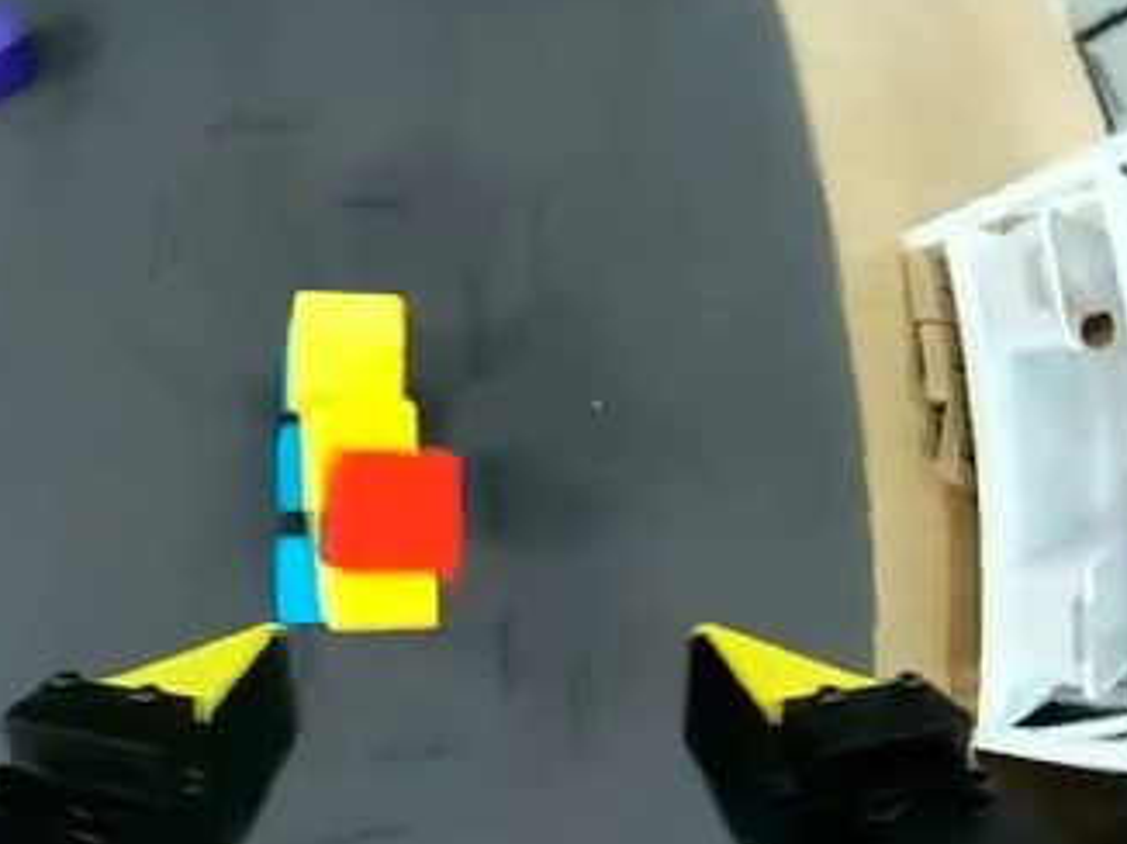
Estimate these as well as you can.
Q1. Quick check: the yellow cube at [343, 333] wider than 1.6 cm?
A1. yes

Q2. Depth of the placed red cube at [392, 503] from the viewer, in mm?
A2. 165 mm

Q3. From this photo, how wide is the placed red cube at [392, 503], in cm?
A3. 3.2 cm

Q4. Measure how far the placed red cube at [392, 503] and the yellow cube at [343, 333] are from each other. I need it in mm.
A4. 56 mm

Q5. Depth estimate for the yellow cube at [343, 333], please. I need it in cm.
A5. 19.9 cm

